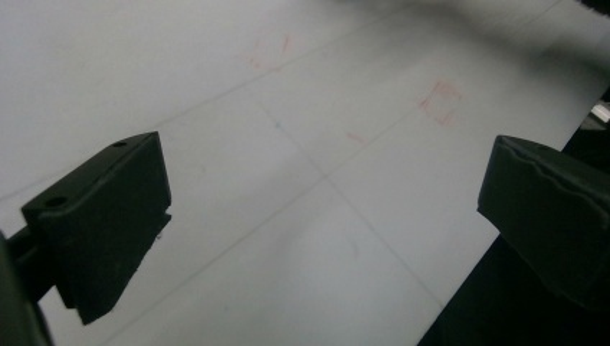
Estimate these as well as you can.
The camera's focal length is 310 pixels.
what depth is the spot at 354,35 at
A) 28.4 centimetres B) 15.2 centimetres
A

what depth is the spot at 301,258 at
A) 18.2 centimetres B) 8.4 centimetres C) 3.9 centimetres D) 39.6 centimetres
A

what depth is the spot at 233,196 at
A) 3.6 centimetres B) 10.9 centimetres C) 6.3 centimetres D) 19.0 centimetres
D

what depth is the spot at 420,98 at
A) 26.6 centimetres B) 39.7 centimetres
A

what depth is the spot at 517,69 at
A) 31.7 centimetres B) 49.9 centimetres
A

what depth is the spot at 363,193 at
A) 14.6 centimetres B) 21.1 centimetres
B

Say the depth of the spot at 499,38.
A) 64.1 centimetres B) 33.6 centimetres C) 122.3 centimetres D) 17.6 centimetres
B

